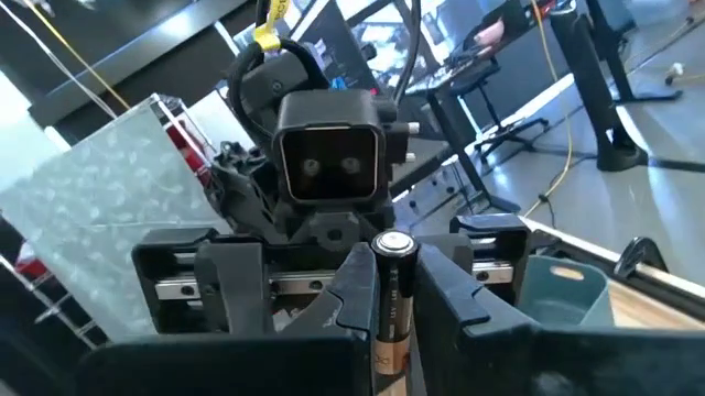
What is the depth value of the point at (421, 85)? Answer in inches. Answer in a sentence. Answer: In this image, the depth of the point at (421, 85) is roughly 95.7 inches.
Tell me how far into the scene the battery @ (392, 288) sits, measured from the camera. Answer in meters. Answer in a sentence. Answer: From the lens, the battery @ (392, 288) is about 0.100 meters away.
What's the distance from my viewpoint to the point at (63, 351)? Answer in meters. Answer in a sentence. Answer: The z-distance from the camera to the point at (63, 351) is 2.090 meters.
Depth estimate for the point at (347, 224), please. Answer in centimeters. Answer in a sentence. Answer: The estimated depth of the point at (347, 224) from the camera is 16.9 centimeters.
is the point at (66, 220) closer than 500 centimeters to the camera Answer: Yes.
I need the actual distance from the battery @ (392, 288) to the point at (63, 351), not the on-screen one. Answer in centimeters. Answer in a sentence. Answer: As the crow flies, the battery @ (392, 288) to the point at (63, 351) is 279.5 centimeters.
